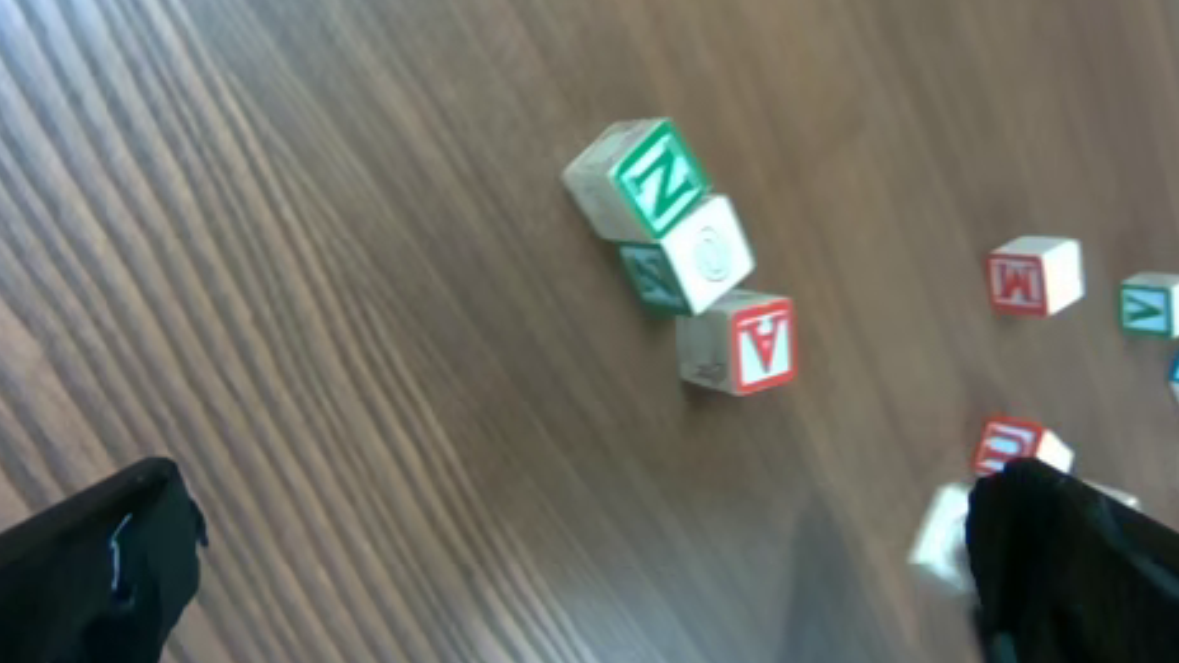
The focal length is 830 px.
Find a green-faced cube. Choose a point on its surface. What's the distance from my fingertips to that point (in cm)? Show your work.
Where the fingertips would meet: at (587, 503), depth ≈ 9.5 cm
Green-faced cube: at (687, 267), depth ≈ 26.7 cm
Forward = object depth - fingertip depth = 26.7 - 9.5 = 17.2 cm
Right of the fingertips ≈ 3.1 cm
Down from the fingertips ≈ -1.5 cm
Straight-line distance = sqrt(forward^2 + right^2 + down^2) = sqrt(17.2^2 + 3.1^2 + (-1.5)^2) = 17.5 cm
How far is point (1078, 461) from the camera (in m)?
0.46
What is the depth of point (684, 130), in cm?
30.5
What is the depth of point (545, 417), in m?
0.28
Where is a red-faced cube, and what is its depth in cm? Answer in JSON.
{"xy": [1015, 438], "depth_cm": 39.8}
